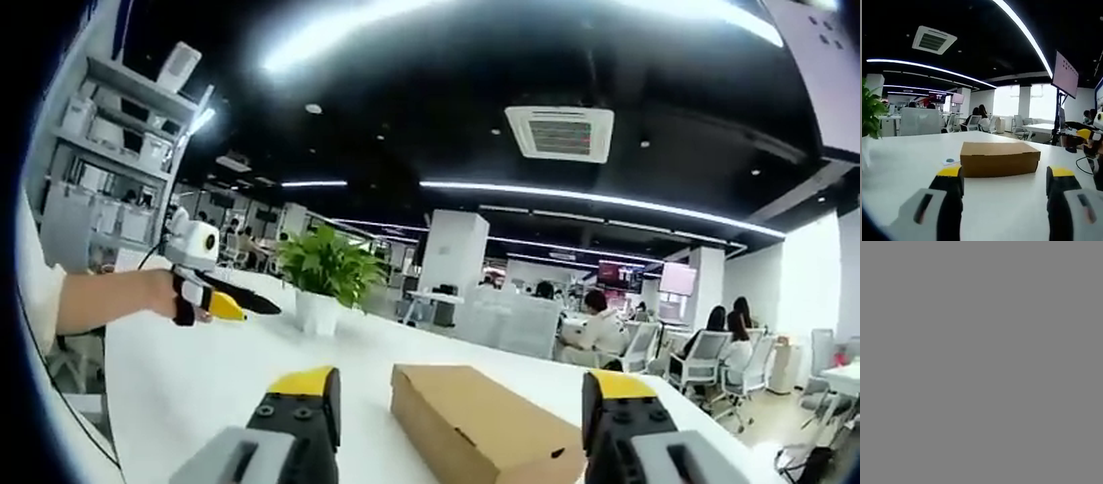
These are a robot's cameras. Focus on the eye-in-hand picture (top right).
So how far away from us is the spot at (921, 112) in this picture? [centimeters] About 96.2cm.
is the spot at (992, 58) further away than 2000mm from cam Yes.
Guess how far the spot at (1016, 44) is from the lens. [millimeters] About 2193mm.
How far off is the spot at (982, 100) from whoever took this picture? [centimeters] About 635.0cm.
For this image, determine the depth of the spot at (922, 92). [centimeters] About 531.1cm.
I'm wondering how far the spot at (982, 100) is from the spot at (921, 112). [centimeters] About 554.1cm.
